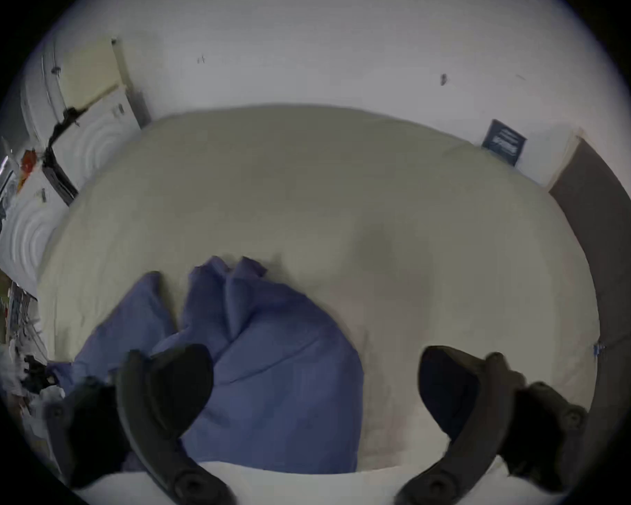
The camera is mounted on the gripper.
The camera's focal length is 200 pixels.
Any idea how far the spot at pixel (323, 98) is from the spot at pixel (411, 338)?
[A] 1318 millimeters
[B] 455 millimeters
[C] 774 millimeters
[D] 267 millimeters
C
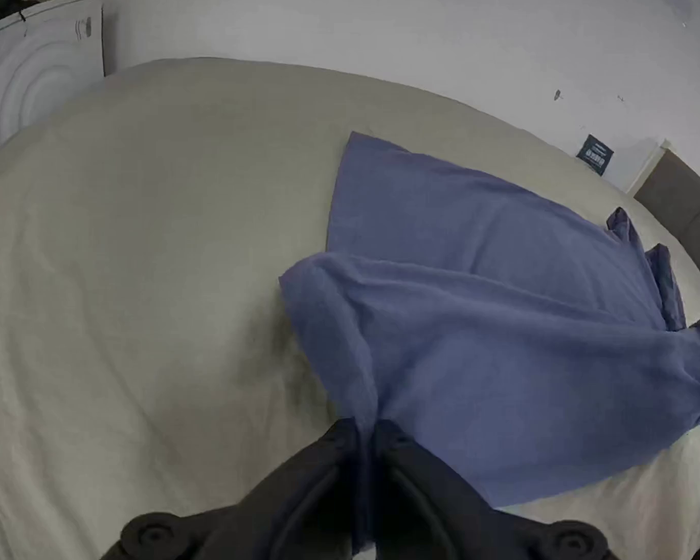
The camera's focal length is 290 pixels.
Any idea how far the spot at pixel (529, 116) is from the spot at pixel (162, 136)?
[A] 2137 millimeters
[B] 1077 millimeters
B
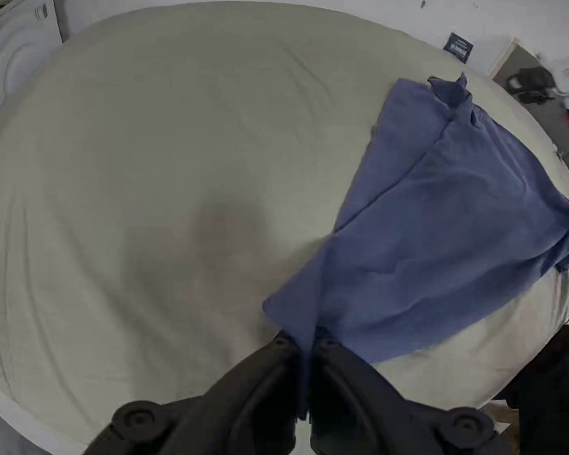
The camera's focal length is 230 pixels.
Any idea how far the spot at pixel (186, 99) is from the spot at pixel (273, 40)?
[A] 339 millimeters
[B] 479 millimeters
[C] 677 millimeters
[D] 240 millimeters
D
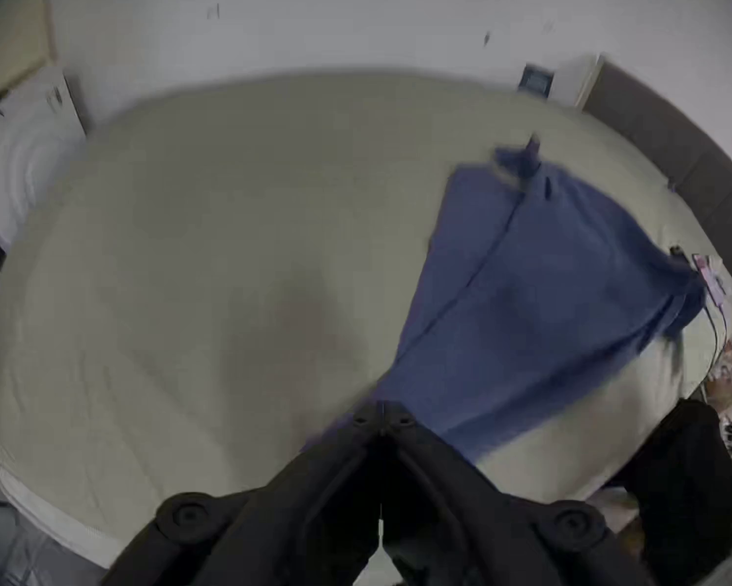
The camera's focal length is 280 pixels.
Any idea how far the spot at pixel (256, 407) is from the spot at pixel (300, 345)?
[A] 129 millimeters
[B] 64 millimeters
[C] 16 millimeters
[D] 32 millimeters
B
